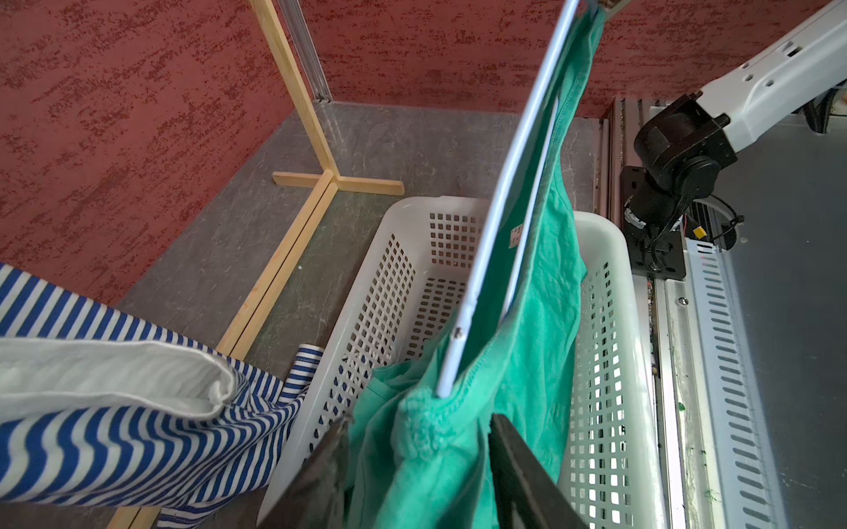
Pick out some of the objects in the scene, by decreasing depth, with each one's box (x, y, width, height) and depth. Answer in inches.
- white plastic laundry basket: [259, 196, 406, 333]; 16.2 in
- wooden clothes rack: [108, 0, 297, 529]; 15.7 in

